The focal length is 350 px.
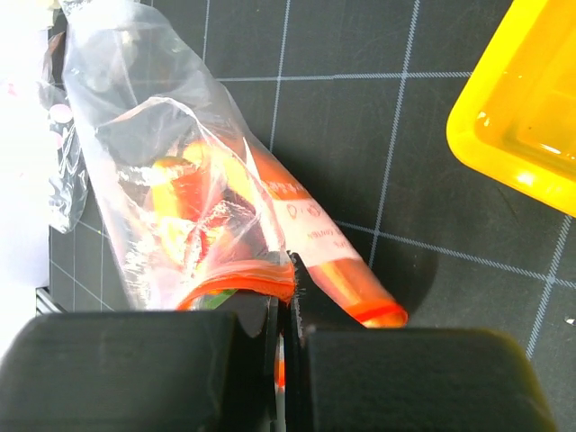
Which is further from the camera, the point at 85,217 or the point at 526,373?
the point at 85,217

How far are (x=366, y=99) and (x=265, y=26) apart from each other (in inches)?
4.79

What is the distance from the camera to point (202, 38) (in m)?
0.351

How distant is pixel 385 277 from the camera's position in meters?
0.250

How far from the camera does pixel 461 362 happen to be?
0.101ft

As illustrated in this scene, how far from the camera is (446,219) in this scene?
0.221m

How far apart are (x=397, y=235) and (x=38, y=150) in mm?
510

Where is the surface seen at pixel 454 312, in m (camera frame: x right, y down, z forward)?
(0.105, 0.062, 0.223)

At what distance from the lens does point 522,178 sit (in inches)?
5.61

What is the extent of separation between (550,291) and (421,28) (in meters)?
0.173

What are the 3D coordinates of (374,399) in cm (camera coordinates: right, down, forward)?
(0.7, 1.6, 3.1)

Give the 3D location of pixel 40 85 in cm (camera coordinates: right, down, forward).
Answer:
(-33.6, -17.6, 47.1)

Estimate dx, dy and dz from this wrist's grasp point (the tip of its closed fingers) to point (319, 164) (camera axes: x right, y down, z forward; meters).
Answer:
(0.027, -0.058, 0.127)

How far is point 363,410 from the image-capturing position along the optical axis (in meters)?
0.032

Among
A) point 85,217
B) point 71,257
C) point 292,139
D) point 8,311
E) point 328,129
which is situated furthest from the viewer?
point 8,311

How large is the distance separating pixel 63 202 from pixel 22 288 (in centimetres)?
31.1

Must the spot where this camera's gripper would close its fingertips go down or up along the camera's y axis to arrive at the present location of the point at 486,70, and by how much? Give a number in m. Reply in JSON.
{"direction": "up", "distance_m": 0.080}

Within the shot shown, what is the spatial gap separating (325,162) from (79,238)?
1.579 ft

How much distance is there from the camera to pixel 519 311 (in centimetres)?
20.0

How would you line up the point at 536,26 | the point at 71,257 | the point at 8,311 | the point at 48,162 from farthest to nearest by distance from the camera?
the point at 8,311 → the point at 71,257 → the point at 48,162 → the point at 536,26

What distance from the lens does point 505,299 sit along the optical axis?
20.4cm

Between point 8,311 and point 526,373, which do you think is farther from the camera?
point 8,311

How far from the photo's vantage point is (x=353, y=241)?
0.264 meters

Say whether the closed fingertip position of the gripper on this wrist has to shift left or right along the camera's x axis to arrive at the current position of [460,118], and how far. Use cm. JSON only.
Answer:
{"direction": "right", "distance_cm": 7.9}

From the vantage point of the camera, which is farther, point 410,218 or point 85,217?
point 85,217

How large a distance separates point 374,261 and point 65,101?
0.467 meters

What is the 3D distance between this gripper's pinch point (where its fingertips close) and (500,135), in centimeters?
12.9
